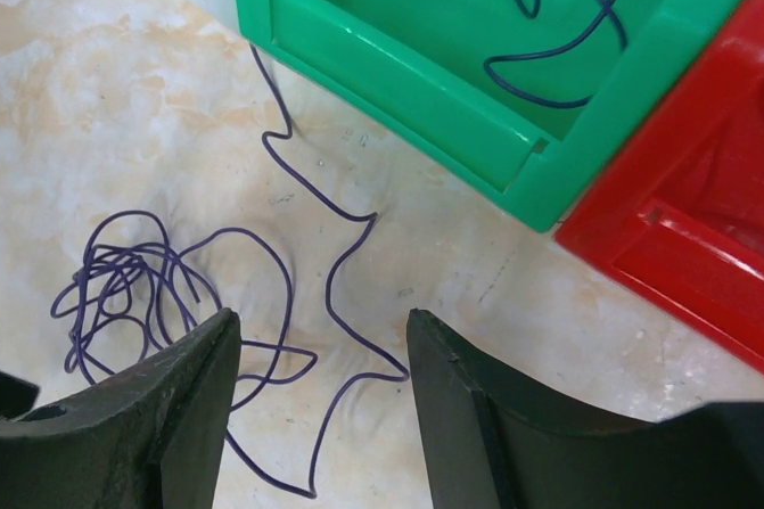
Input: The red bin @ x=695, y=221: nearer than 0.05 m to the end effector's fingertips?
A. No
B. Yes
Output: A
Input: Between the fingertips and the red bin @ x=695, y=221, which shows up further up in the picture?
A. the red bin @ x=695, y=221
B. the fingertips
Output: A
